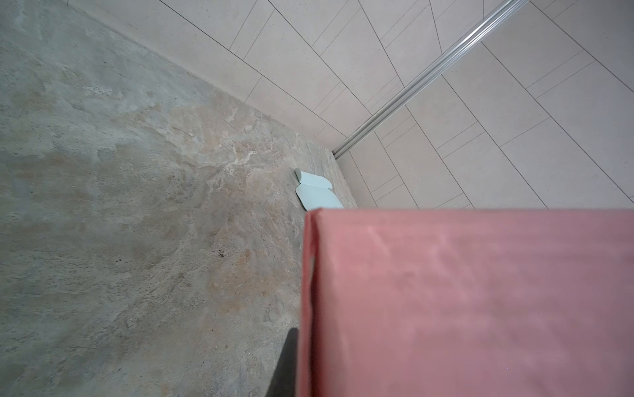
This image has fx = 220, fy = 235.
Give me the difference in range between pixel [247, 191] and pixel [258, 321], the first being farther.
~11.5cm

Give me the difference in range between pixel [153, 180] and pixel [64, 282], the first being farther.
~10.4cm

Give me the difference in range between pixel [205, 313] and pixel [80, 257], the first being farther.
~5.7cm

